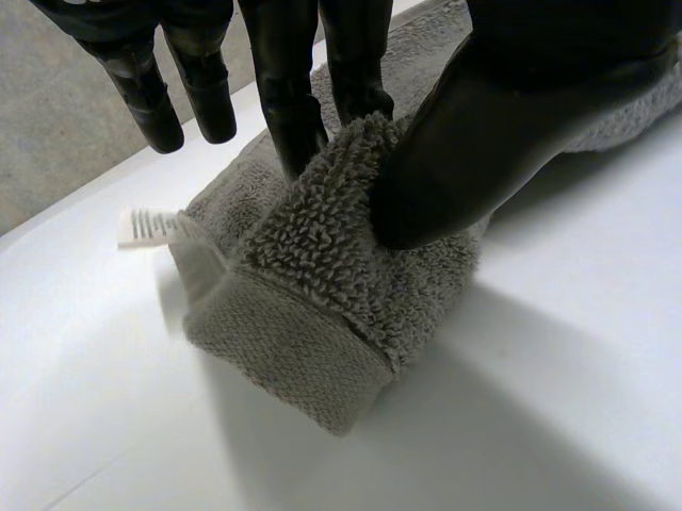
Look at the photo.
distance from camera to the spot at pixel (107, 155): 22.7 inches
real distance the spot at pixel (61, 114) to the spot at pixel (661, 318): 25.5 inches
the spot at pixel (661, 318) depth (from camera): 5.5 inches
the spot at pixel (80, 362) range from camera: 8.9 inches
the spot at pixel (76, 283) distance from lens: 11.9 inches
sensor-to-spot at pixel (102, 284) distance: 11.1 inches
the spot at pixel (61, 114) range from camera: 21.1 inches
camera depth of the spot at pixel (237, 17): 23.1 inches
